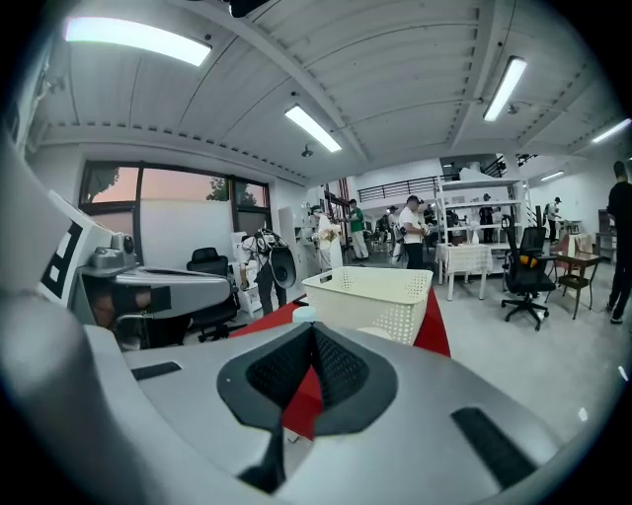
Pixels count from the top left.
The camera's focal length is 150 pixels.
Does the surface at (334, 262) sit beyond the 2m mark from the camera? No
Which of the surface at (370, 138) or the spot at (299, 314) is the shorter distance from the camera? The spot at (299, 314)
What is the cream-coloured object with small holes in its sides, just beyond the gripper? It is a plastic basket.
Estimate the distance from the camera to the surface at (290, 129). 2.03m
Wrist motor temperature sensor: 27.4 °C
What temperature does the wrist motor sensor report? The wrist motor sensor reports 27.4 °C.
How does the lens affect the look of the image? The wide fisheye lens bends straight lines and leaves dark, rounded corners.
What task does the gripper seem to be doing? Possibly picking up or placing items at a basket
